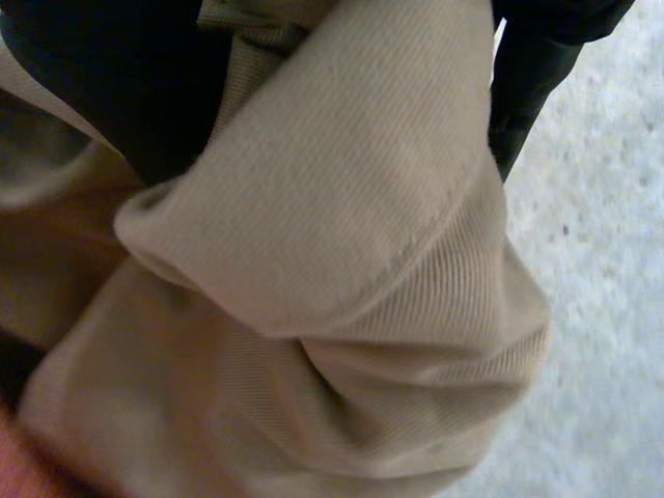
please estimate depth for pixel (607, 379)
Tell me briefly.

42 cm or so.

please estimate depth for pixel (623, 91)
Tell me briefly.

50 cm or so.

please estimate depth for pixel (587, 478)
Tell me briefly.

40 cm or so.

